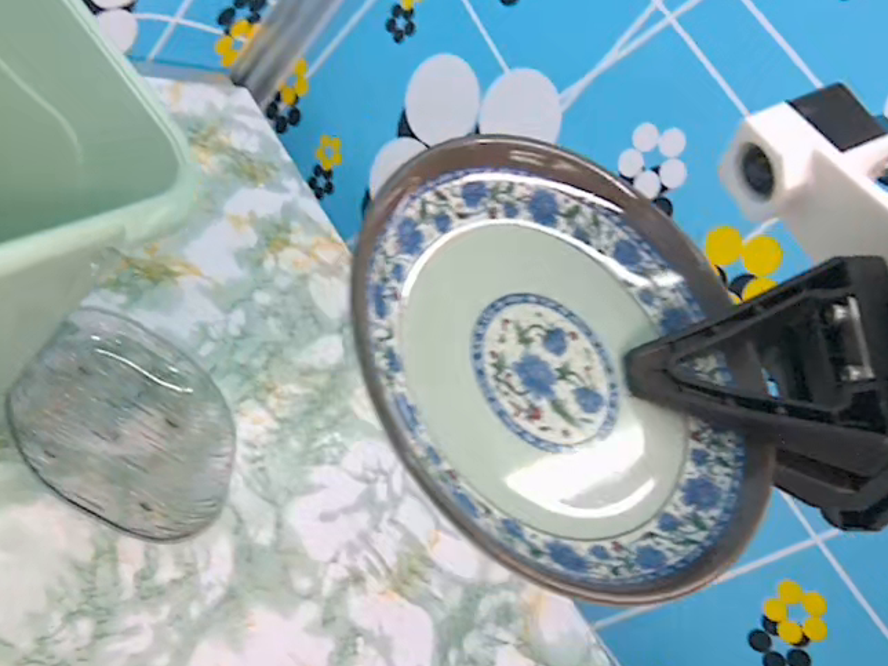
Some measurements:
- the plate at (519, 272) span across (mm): 150
